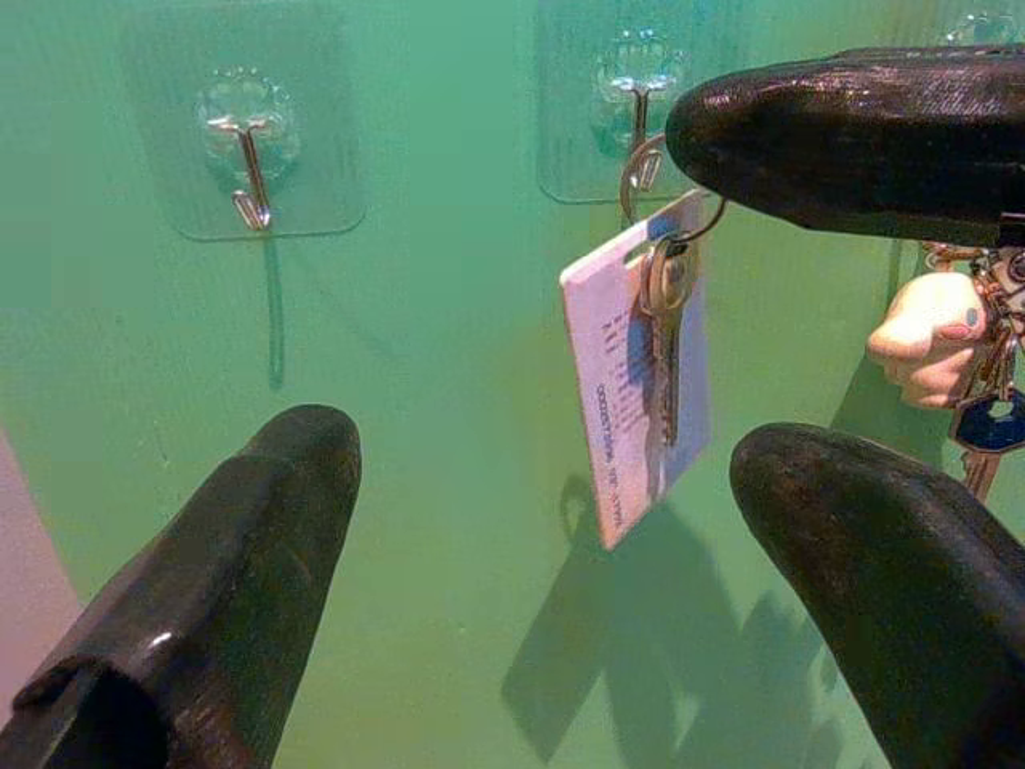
Q1. How wide is the small beige charm at <931, 343> where the fingers would close on it? (in inches)
A1. 1.0 in

Q2. Please compute the straight-line distance between the small beige charm at <931, 343> and the white tag at <635, 468>. (in inches)
A2. 3.5 in

Q3. Please give distance of the hook at <250, 204> from the key at <670, 279>. (in inches)
A3. 4.5 in

